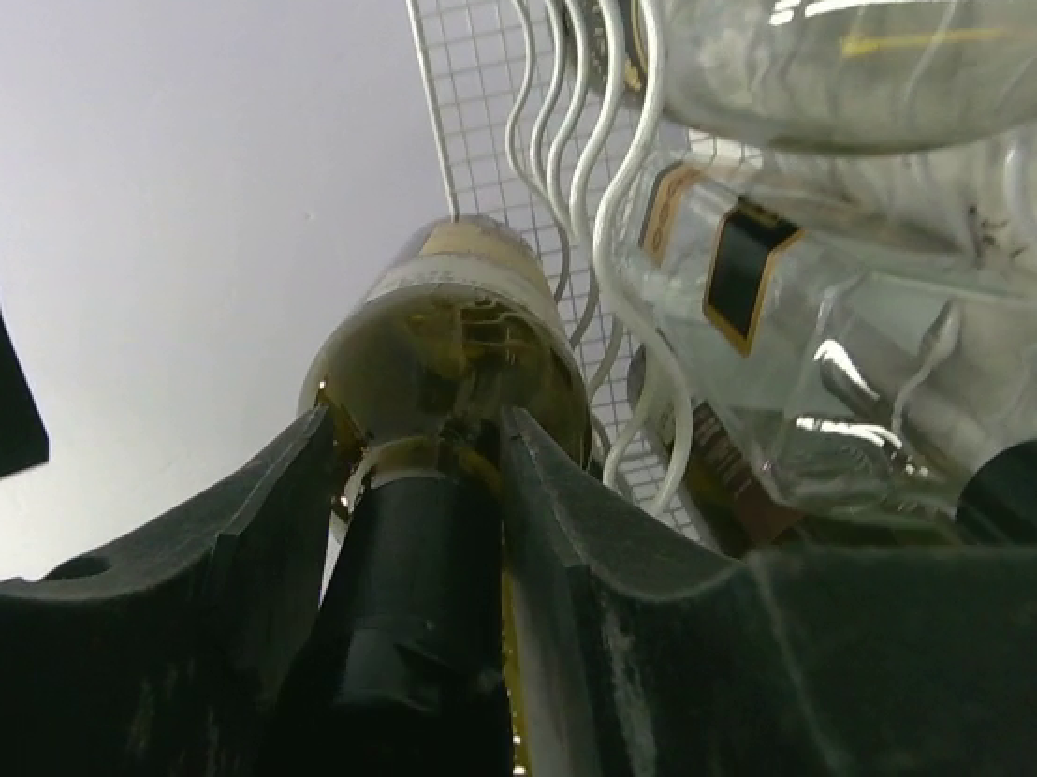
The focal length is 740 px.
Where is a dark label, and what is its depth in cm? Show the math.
Pixel: (751, 234)
Edge pixels: (717, 328), (770, 210)
Apparent size = sqrt((770 - 717)^2 + (328 - 210)^2) = 129 px
Physical size ≈ 3.8 cm
Depth = focal length * physical size / apparent size = 740 * 3.8 / 129 = 21.8 cm
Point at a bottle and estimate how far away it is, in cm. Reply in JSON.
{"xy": [852, 17], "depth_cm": 14.8}
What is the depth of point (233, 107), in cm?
51.1
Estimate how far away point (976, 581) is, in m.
0.033
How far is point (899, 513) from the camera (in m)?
0.175
